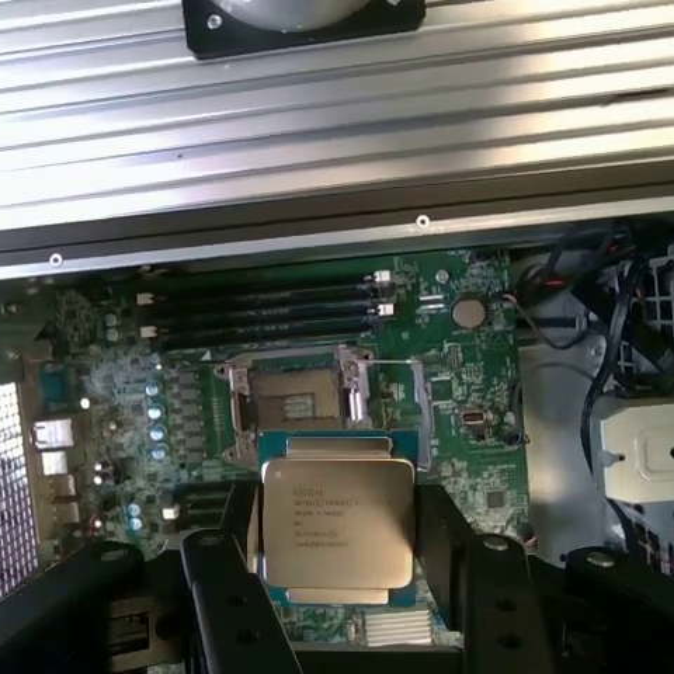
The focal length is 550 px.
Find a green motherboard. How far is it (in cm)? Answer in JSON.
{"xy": [156, 344], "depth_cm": 35.5}
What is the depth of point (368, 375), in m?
0.355
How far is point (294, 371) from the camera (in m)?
0.350
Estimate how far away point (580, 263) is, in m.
0.359
